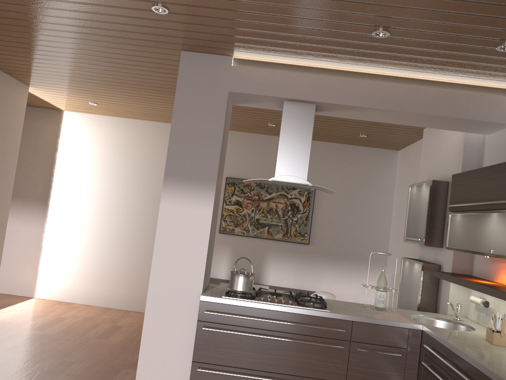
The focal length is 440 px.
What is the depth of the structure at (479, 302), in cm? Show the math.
Endpoints: (469, 298), (489, 304)
Physical size ≈ 15.7 cm
Apparent size = sqrt((489 - 469)^2 + (304 - 298)^2) = 21 px
Depth = focal length * physical size / apparent size = 440 * 15.7 / 21 = 329.0 cm
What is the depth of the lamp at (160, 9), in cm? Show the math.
Endpoints: (155, 4), (165, 14)
Physical size ≈ 8.9 cm
Apparent size = sqrt((165 - 155)^2 + (14 - 4)^2) = 14 px
Depth = focal length * physical size / apparent size = 440 * 8.9 / 14 = 279.7 cm
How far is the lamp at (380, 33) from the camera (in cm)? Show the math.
Endpoints: (371, 33), (389, 33)
Physical size ≈ 10.7 cm
Apparent size = 389 - 371 = 18 px
Depth = focal length * physical size / apparent size = 440 * 10.7 / 18 = 261.6 cm
